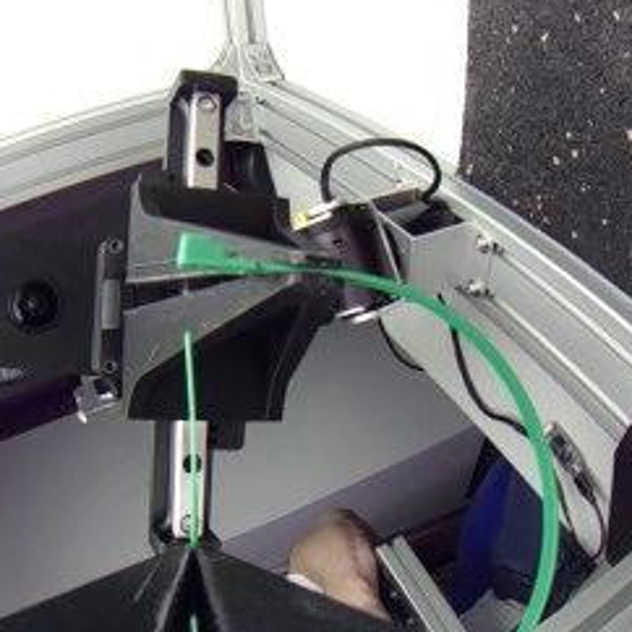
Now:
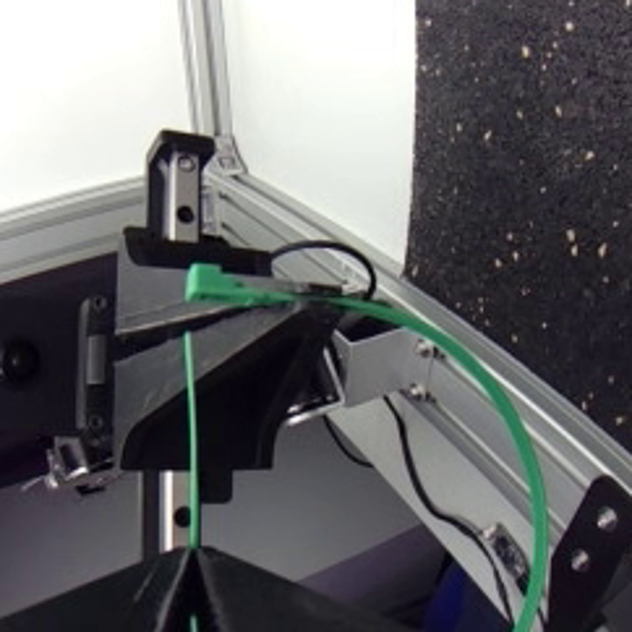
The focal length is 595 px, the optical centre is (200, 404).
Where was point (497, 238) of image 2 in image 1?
[556, 137]
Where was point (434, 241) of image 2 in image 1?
[490, 139]
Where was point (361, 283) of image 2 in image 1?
[416, 181]
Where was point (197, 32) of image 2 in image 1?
out of view
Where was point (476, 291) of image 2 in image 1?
[534, 188]
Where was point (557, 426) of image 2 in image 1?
[621, 320]
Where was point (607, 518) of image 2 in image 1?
out of view
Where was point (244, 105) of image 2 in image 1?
[279, 12]
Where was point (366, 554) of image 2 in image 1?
[399, 466]
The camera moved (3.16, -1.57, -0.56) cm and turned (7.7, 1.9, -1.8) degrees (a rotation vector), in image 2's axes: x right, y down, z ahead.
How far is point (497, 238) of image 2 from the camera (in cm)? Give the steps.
Same point in image 1: (556, 137)
Lens distortion: too large to triangulate
Depth by eye ~ 33.1 cm
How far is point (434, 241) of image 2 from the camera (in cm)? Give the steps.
Same point in image 1: (490, 139)
Lens distortion: too large to triangulate
Depth by eye ~ 39.1 cm
